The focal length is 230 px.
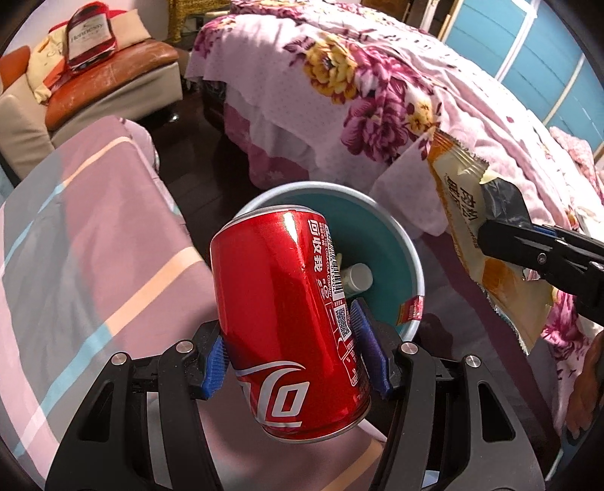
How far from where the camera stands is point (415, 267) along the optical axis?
252 mm

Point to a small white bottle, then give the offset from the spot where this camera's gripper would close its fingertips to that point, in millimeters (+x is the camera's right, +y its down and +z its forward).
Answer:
[357,277], offset (90, 12, 201)

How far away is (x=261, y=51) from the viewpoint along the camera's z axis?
0.314m

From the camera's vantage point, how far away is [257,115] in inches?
16.93

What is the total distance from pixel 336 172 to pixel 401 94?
6.25 inches

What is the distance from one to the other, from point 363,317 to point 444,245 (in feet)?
0.916

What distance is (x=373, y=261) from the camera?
0.333 metres

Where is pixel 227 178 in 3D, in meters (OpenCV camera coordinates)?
(-0.271, -0.267, 0.859)

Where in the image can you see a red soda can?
(286,313)

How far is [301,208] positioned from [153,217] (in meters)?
0.152

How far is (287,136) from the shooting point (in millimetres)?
414

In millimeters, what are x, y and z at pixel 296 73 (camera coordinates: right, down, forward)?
(0, -283, 305)

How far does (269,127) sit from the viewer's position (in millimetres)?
420

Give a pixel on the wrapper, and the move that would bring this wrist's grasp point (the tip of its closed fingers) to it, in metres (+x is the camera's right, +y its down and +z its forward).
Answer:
[464, 211], offset (0.090, -0.053, -0.031)

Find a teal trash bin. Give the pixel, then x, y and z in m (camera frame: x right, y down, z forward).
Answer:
[392,241], at (0.125, -0.005, 0.281)

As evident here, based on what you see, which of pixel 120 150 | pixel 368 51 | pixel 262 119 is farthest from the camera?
pixel 262 119

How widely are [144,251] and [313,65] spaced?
0.343 metres

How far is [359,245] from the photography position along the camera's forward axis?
33.3 centimetres

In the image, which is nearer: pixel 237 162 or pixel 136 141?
pixel 136 141

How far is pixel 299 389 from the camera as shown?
68 mm

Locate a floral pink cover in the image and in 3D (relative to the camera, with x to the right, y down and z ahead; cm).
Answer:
(377, 76), at (11.1, -23.1, 24.0)

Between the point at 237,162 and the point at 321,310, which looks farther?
the point at 237,162
